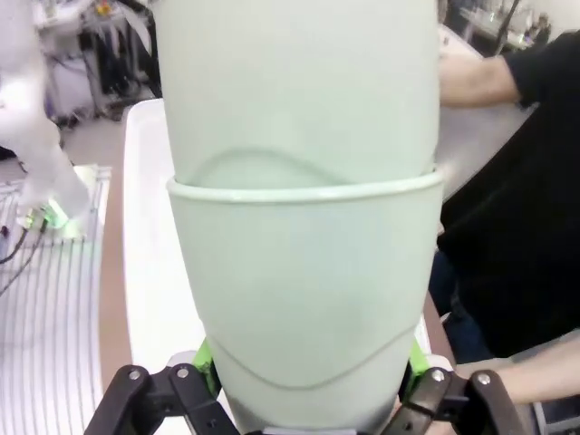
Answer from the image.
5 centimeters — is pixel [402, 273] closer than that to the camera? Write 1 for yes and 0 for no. 0
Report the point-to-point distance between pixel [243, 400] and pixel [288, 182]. 7.1 centimeters.
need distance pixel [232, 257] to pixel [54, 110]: 271.2 centimeters.
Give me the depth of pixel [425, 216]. 6.9 centimeters.
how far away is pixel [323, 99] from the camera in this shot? 5.4 centimeters.
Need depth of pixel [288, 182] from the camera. 6.0 centimeters.
